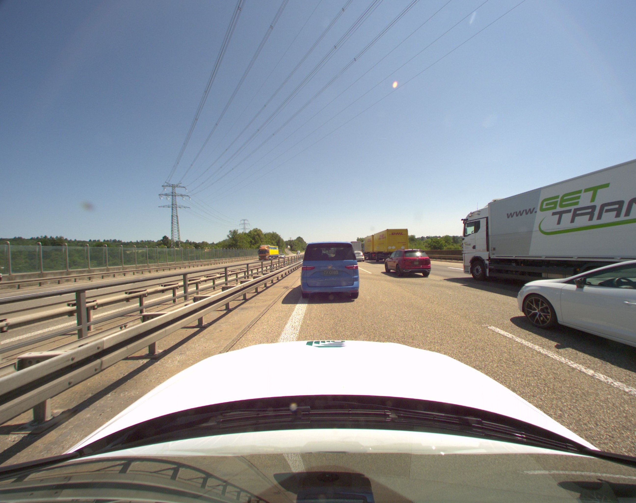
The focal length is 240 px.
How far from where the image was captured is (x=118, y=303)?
18.8ft

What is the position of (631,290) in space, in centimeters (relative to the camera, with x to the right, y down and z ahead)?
(423, 54, 326)

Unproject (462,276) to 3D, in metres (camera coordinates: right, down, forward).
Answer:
(7.78, 1.47, 13.20)

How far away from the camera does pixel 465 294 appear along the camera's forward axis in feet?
26.2

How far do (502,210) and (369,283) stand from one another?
6369 mm

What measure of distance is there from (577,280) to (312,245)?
5.69 m

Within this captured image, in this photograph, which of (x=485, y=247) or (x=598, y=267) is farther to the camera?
(x=485, y=247)

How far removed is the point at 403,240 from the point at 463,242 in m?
15.4

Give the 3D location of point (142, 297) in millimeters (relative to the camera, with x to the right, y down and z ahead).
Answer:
(-4956, 1288, 6552)

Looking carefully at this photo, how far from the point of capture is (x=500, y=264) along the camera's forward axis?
10402mm

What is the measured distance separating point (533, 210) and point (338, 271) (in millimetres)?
7486

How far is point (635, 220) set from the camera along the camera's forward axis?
5.84m

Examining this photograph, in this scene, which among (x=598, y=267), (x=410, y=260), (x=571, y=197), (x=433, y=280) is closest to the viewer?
(x=598, y=267)

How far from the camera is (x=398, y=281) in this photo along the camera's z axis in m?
11.7

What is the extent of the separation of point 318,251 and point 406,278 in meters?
6.58

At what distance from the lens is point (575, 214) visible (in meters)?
7.20

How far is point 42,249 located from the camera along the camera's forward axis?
20.4 metres

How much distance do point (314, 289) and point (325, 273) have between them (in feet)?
1.87

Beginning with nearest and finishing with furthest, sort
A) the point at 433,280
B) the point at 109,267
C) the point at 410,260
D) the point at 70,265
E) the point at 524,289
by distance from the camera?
the point at 524,289 < the point at 433,280 < the point at 410,260 < the point at 70,265 < the point at 109,267

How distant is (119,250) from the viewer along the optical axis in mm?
28271

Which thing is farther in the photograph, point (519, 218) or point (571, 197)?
point (519, 218)

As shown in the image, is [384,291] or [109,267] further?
[109,267]

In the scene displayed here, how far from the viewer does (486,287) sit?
30.3 ft
